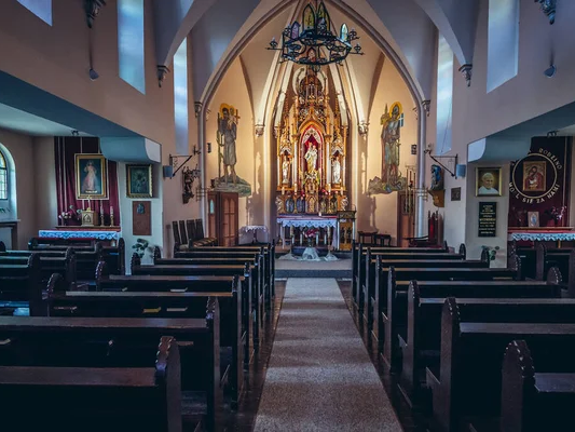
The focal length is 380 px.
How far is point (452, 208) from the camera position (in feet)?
28.4

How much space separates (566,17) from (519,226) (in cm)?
778

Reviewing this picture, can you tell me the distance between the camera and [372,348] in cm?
450

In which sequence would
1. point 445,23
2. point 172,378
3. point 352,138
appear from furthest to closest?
point 352,138, point 445,23, point 172,378

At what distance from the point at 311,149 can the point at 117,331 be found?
525 inches

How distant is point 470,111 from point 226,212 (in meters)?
8.35

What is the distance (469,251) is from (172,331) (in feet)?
23.6

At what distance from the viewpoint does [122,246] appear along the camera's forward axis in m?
6.70

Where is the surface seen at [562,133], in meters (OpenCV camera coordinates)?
(7.90, -2.37, 10.49)

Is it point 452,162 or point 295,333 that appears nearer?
point 295,333

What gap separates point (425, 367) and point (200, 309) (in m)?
2.03

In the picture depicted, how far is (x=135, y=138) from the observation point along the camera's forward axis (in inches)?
296

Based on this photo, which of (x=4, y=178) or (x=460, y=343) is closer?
(x=460, y=343)

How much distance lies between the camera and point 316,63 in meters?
8.96

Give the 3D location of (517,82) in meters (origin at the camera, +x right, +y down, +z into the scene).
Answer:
(3.64, -2.11, 5.82)

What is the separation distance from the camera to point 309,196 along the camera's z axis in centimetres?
1474

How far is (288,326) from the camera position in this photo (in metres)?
5.35

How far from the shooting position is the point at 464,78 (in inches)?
316

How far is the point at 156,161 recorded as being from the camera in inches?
323

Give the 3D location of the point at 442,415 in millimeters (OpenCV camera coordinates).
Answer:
(1030, 1319, 2450)

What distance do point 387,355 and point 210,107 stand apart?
1039cm

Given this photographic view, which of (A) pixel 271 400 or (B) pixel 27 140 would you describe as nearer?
(A) pixel 271 400

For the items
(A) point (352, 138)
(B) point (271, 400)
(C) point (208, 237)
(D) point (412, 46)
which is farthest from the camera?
(A) point (352, 138)
